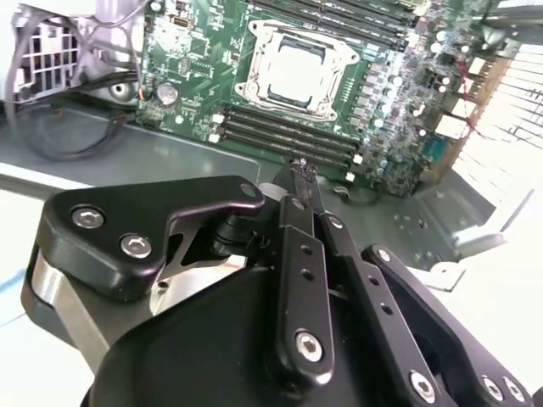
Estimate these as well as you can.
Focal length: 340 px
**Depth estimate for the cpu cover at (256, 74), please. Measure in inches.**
12.3

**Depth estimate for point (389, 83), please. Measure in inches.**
12.3

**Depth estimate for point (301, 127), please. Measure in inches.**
13.2

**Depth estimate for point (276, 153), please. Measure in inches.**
13.8

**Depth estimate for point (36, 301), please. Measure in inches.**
3.1

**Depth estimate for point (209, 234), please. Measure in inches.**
4.3

